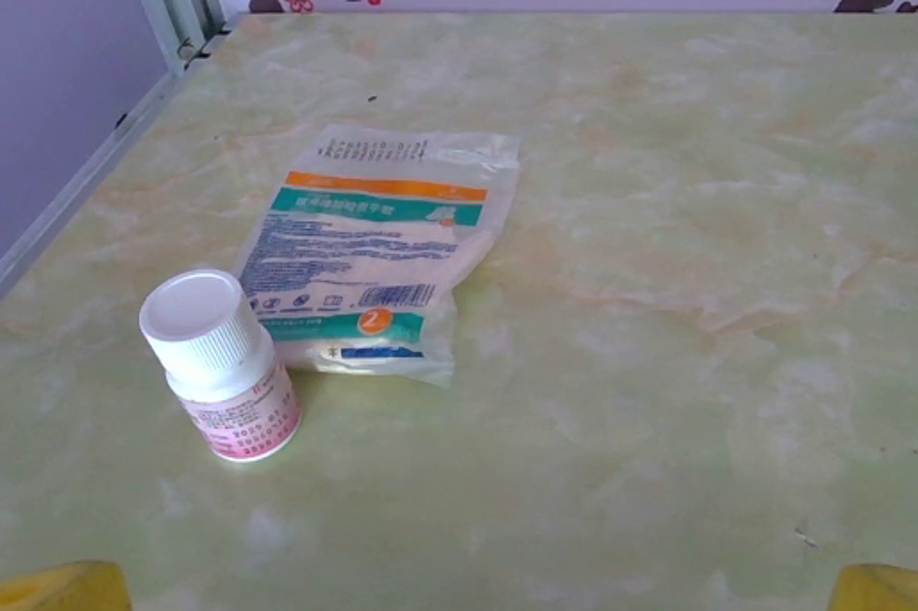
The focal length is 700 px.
Is the small white-capped bottle located at the right of the gripper, in this picture? no
How far is it from the fingertips to the plastic packet, in cm? Tell me briefly. Looks like 18.3 centimeters.
